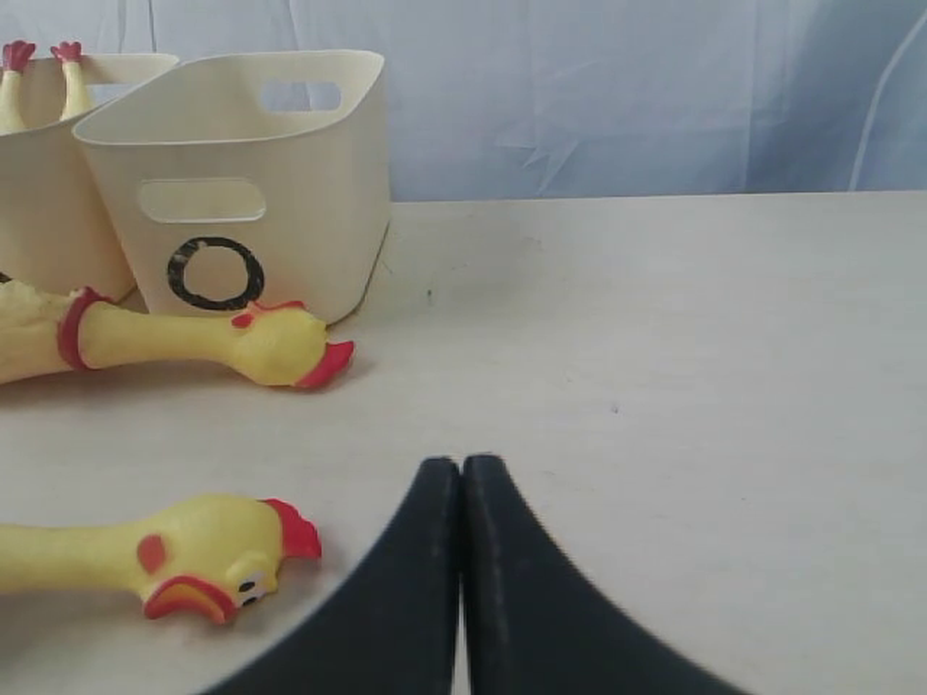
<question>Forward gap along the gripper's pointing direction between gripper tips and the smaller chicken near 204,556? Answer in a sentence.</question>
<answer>Projected onto the approach axis, the distance from the fingertips to the smaller chicken near 204,556 comes to 15.0 centimeters.</answer>
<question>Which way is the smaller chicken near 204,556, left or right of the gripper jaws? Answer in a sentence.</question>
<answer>To grasp the smaller chicken near 204,556, the jaws have to slide left.</answer>
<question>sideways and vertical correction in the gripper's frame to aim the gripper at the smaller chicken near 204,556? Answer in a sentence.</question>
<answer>Aligning the claw with the smaller chicken near 204,556 in the tool frame takes 10.6 centimeters left and 12.9 centimeters down.</answer>
